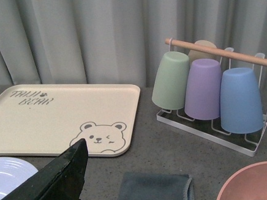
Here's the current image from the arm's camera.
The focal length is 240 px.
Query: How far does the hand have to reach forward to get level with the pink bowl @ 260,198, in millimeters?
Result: 146 mm
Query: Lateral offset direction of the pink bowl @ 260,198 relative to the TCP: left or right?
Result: right
